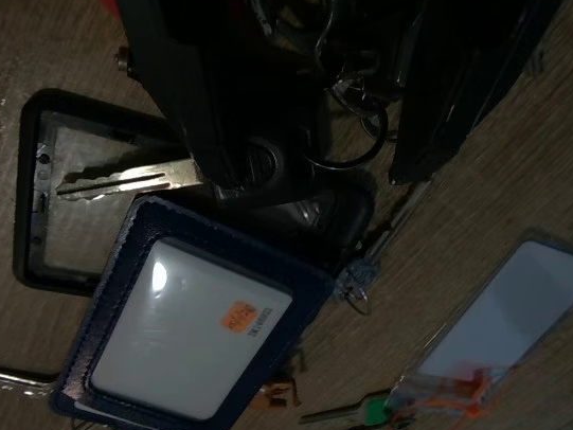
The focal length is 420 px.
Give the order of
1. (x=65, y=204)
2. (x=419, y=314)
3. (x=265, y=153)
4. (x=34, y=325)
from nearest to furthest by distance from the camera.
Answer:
1. (x=265, y=153)
2. (x=65, y=204)
3. (x=34, y=325)
4. (x=419, y=314)

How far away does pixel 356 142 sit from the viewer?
0.14m

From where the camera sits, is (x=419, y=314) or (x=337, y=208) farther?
(x=419, y=314)

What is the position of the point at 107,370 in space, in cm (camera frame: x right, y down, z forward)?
(-6.7, 5.8, 15.2)

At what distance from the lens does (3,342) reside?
15.3cm

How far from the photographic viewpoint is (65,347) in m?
0.16

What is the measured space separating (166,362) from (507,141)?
145 millimetres

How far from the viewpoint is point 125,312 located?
139 millimetres

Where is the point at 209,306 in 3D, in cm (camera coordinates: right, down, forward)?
(-2.7, 3.1, 14.2)

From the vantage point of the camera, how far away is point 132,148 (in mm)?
121

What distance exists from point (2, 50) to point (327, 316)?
5.63 inches

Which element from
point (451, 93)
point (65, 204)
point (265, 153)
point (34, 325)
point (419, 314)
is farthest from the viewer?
point (419, 314)

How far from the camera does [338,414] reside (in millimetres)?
220

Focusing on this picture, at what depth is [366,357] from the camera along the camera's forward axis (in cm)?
19.9

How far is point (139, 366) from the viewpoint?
15.3cm

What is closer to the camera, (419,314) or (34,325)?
(34,325)

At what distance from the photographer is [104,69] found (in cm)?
11.0

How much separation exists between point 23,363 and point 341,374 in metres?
0.14

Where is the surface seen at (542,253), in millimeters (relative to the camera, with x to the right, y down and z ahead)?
(109, 17, 179)

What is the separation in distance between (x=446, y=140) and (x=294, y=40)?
4.7cm

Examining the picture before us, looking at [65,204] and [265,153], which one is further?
[65,204]

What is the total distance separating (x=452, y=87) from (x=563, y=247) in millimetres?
151

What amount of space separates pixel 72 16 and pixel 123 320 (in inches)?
3.66
